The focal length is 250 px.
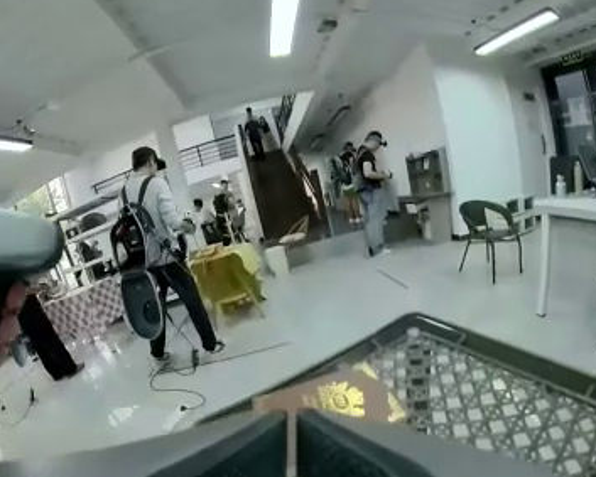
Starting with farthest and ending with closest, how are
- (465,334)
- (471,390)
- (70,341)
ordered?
(70,341) → (465,334) → (471,390)

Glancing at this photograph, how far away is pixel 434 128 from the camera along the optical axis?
326.4 cm

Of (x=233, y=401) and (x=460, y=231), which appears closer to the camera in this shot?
(x=233, y=401)

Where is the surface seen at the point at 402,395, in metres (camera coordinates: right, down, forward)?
(0.190, 0.273, 0.380)

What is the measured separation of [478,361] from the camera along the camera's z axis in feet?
1.309

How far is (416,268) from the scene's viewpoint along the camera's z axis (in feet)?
8.627

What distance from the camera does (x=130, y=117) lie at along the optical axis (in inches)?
126.63

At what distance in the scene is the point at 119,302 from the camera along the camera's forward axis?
8.473 feet

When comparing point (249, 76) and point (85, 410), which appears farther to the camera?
point (249, 76)

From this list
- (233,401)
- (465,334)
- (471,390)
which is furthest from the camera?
(233,401)

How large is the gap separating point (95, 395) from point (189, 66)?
3.516 m

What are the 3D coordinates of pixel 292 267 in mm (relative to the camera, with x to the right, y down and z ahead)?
(-76, 436, 3879)

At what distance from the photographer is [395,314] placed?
72.07 inches

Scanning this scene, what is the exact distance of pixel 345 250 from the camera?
403.2 cm

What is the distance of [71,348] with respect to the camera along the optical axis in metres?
2.649

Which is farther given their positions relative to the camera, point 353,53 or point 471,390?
point 353,53

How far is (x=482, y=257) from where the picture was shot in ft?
8.113

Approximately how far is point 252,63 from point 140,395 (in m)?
3.774

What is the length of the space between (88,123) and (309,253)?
146.89 inches

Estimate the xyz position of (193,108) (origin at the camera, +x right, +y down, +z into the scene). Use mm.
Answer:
(-1502, -1946, 3488)

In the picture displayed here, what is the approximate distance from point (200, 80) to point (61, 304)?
10.338 ft

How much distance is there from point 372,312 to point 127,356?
2.417 metres

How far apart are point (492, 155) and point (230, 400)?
420.8 centimetres
